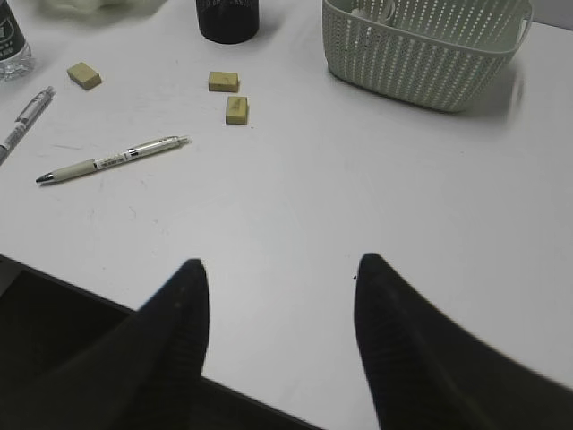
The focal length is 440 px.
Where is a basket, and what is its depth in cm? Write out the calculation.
Pixel: (424, 53)
Edge pixels: (326, 55), (512, 55)
Size in the image = 512 − 326 = 186 px
Real size ≈ 18.8 cm
Distance from the camera = focal length × real size ÷ size in the image = 440 × 18.8 ÷ 186 = 44.5 cm
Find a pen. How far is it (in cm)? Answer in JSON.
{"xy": [159, 145], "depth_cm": 43.7}
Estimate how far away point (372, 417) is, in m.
0.306
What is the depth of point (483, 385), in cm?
6.5
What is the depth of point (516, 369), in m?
0.071
